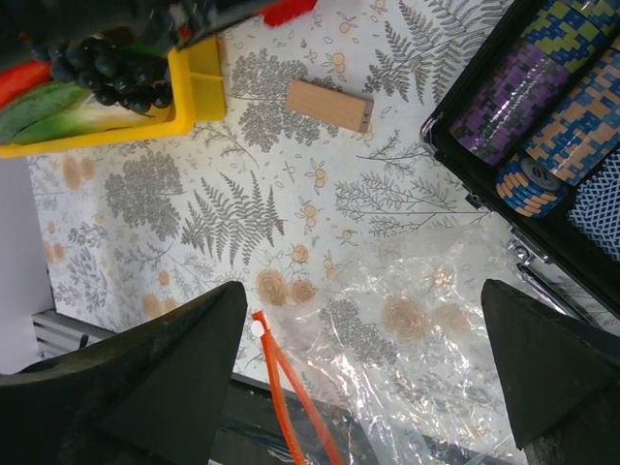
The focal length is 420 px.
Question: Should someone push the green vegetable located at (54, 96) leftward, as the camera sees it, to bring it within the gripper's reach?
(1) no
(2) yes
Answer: (1)

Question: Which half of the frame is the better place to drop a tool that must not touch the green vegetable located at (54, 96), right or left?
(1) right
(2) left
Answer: (1)

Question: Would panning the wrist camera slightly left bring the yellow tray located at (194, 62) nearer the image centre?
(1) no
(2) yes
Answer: (2)

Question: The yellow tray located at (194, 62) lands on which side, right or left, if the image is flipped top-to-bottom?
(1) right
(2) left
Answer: (2)

